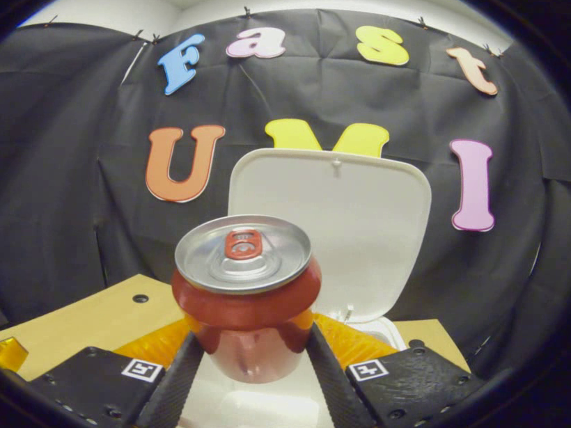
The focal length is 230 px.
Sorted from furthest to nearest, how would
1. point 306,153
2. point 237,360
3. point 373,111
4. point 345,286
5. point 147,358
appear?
point 373,111, point 345,286, point 306,153, point 237,360, point 147,358

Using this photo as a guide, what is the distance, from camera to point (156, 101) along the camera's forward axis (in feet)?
2.26

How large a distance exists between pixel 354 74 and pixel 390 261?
65.8cm

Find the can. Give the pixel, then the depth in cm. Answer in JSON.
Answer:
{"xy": [245, 291], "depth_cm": 7.2}

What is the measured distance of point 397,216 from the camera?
0.19m

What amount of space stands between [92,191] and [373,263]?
103.6 centimetres

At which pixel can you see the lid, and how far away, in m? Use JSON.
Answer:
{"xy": [359, 222], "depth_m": 0.196}

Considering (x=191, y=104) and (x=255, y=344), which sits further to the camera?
(x=191, y=104)

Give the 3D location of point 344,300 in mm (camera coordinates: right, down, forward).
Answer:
(66, 105, 219)

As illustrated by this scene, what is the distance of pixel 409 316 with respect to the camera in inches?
22.01

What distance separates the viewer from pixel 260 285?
74mm

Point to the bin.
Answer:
(255, 410)

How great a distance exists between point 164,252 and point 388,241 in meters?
0.75

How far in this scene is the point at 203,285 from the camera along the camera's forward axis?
0.237 ft

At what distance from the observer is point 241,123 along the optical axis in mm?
627

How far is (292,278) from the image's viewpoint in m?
0.08

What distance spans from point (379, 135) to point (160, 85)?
0.88m

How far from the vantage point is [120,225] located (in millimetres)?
722

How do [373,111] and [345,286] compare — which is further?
[373,111]

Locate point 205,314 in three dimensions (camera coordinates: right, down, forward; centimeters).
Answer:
(-3.0, 4.4, 7.3)
